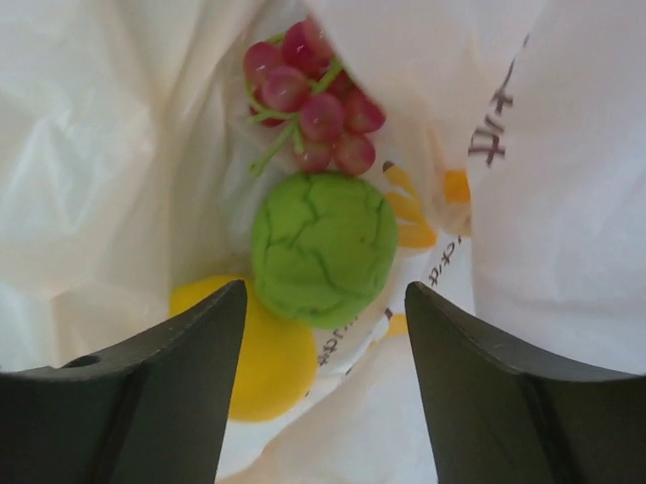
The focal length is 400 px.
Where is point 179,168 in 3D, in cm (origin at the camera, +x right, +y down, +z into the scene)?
(-7.0, -3.1, 19.0)

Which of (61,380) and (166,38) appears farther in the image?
(166,38)

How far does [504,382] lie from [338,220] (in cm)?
11.3

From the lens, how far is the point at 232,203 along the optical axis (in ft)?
0.672

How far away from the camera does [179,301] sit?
0.628 ft

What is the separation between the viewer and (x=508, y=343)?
0.089 m

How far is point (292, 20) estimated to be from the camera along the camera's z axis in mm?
177

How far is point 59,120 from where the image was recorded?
0.171 meters

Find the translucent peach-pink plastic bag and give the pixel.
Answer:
(101, 161)

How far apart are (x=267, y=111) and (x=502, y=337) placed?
133 mm

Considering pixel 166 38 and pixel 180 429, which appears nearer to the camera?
pixel 180 429

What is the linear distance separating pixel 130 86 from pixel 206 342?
125mm

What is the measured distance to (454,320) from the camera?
103 millimetres

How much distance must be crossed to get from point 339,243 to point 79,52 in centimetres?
13.3

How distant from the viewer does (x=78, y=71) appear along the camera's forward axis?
16.6 cm

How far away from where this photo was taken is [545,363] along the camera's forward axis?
75 mm

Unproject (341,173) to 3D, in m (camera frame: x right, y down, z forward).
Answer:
(0.007, -0.028, 0.184)

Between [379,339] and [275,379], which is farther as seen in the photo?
[379,339]
